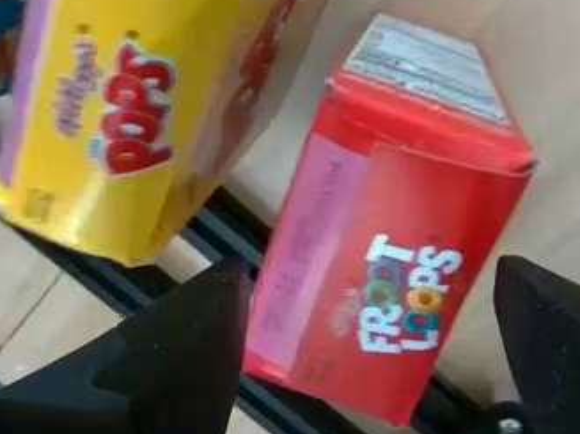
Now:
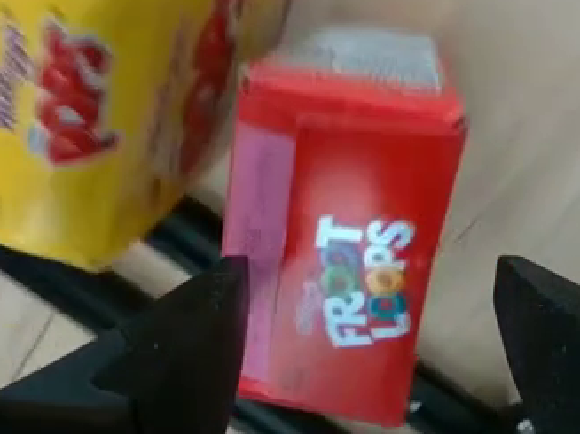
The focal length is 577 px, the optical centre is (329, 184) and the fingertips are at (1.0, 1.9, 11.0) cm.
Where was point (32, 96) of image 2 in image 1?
[97, 108]
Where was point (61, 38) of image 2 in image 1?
[131, 57]
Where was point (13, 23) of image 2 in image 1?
[87, 41]
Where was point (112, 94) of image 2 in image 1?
[172, 111]
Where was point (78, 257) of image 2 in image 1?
[121, 255]
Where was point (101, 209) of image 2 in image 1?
[148, 214]
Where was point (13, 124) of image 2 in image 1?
[75, 133]
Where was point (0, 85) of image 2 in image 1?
[67, 95]
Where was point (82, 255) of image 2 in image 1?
[125, 254]
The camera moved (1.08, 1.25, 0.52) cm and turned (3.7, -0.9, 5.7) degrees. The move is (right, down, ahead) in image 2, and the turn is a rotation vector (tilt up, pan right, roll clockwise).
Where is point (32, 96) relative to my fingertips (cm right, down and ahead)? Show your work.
Same point in image 1: (97, 108)
Lens distortion: small
Without the rotation = (97, 108) rotated by (-3.7, 0.9, -5.7) degrees = (104, 169)
Shift in y = 169 - 96 = 73 px
Pixels from centre = 169 - 184 = -15 px
Depth = (focal length * move down - pixels from centre * move ahead) / shift = (577 * 1.25 - (-15) * 0.52) / 73 = (721.25 - (-7.8)) / 73 = 729.05 / 73 = 10.0 cm
Right of the camera = (x - centre x) * depth / focal length = (32 - 329) * 10.0 / 577 = -5.1 cm
Down from the camera = (y - centre y) * depth / focal length = (96 - 184) * 10.0 / 577 = -1.5 cm
Offset = (right, down, depth) - fingertips = (-5.1, -1.5, 10.0) - (1.0, 1.9, 11.0) = (-6.1, -3.4, -1.0) cm
Between the fingers? no
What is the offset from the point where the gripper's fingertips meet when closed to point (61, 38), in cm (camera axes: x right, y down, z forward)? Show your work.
Same point in image 1: (131, 57)
Lens distortion: small
Without the rotation = (131, 57) rotated by (-3.7, 0.9, -5.7) degrees = (134, 115)
Shift in y = 115 - 38 = 77 px
Pixels from centre = 115 - 184 = -69 px
Depth = (focal length * move down - pixels from centre * move ahead) / shift = (577 * 1.25 - (-69) * 0.52) / 77 = (721.25 - (-35.88)) / 77 = 757.13 / 77 = 9.8 cm
Right of the camera = (x - centre x) * depth / focal length = (61 - 329) * 9.8 / 577 = -4.6 cm
Down from the camera = (y - centre y) * depth / focal length = (38 - 184) * 9.8 / 577 = -2.5 cm
Offset = (right, down, depth) - fingertips = (-4.6, -2.5, 9.8) - (1.0, 1.9, 11.0) = (-5.6, -4.4, -1.2) cm
Between the fingers? no
